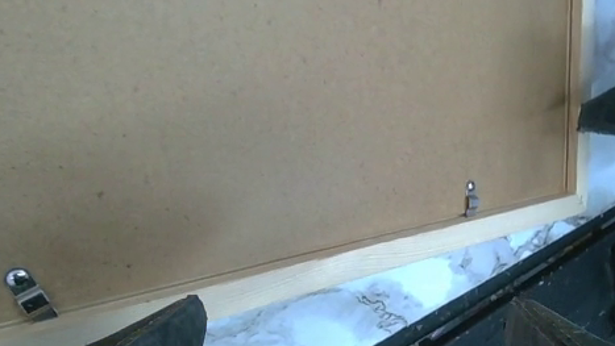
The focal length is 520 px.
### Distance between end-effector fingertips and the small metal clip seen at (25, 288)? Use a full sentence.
The small metal clip seen at (25, 288) lies roughly 0.119 meters from the fingertips.

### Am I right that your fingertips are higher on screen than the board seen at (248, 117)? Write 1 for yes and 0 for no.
0.

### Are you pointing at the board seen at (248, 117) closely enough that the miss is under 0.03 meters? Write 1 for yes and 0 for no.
0

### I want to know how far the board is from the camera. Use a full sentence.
From where the picture was taken, the board is about 0.217 meters away.

